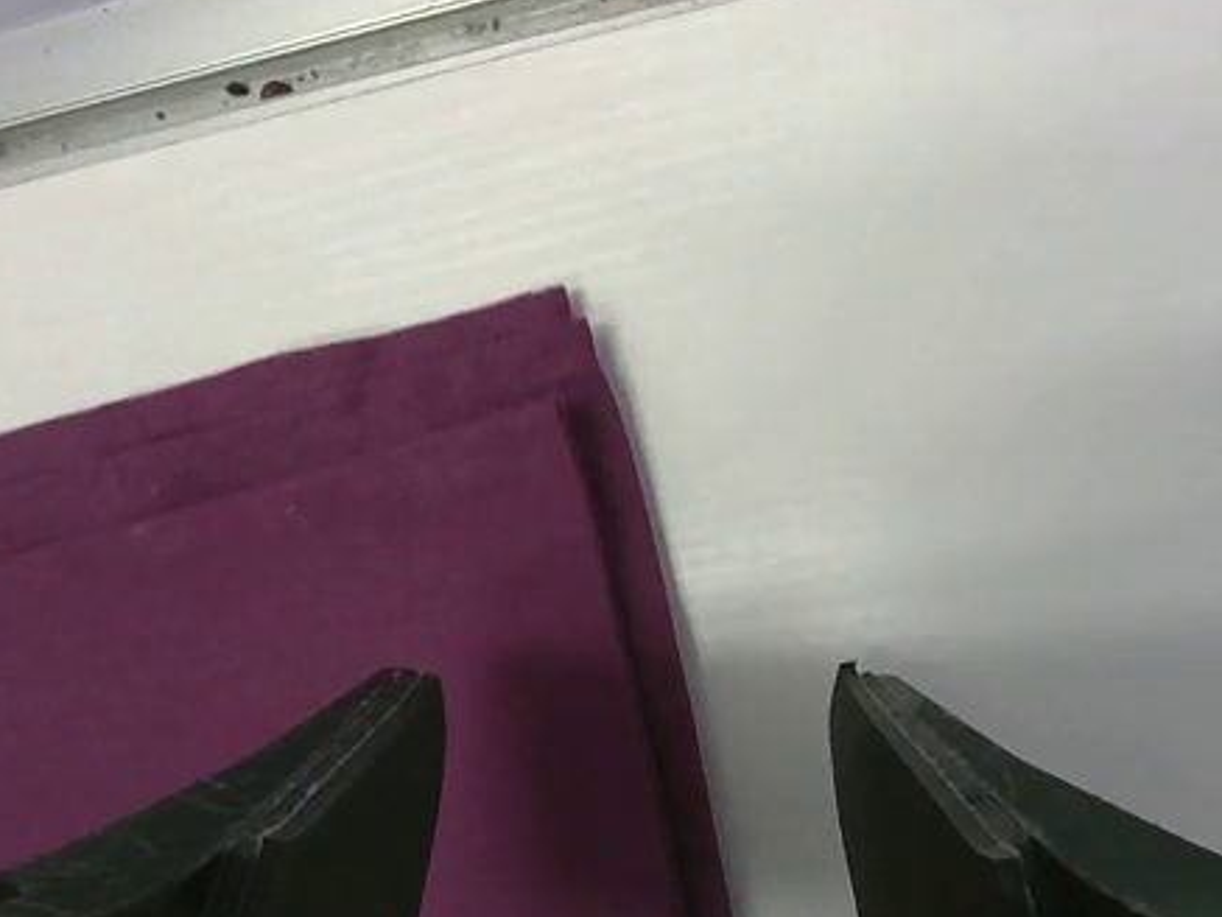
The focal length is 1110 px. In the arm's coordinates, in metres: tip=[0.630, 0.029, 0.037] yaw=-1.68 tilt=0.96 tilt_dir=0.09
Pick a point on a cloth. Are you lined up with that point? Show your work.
Cloth: pixel (23, 630)
Where the gripper would land, going straight down: (645, 674)
Offset right in the image ~ -0.112 m
Offset up in the image ~ 0.006 m
Image right, in the arm's axes = (cos(yaw), sin(yaw)) = (cos(-1.68), sin(-1.68)) = (-0.109, -0.994)
Image up, in the arm's axes = (-sin(yaw), cos(yaw)) = (0.994, -0.109)
Move = offset right * image right + offset up * image up = -0.112 * (-0.109, -0.994) + 0.006 * (0.994, -0.109) = (0.018, 0.111) m
Goal = tip + move = (0.630, 0.029) + (0.018, 0.111) = (0.648, 0.140) m
Length of the move = sqrt(0.018**2 + 0.111**2) = 0.112 m
Lined up (within 0.02 m)? 0.112 >= 0.02, so no
